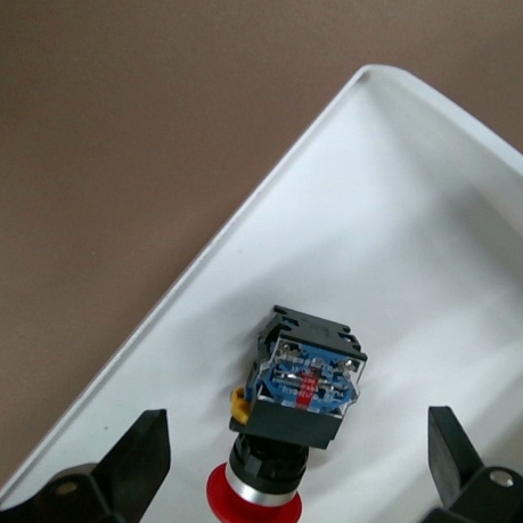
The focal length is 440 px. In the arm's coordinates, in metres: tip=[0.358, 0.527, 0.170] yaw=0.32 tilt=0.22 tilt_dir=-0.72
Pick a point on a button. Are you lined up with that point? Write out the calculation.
Button: at (300, 395)
Spot straight below the gripper: (298, 415)
Gap right in the image ≈ 0.000 m
Gap up in the image ≈ 0.013 m
Image right, in the arm's axes = (cos(yaw), sin(yaw)) = (cos(0.32), sin(0.32)) = (0.949, 0.315)
Image up, in the arm's axes = (-sin(yaw), cos(yaw)) = (-0.315, 0.949)
Move = gap right * image right + gap up * image up = 0.000 * (0.949, 0.315) + 0.013 * (-0.315, 0.949) = (-0.004, 0.012) m
New position = tip + move = (0.358, 0.527) + (-0.004, 0.012) = (0.354, 0.539) m
Length of the move = sqrt((-0.004)^2 + 0.012^2) = 0.013 m
Lined up (within 0.02 m)? 0.013 < 0.02, so yes
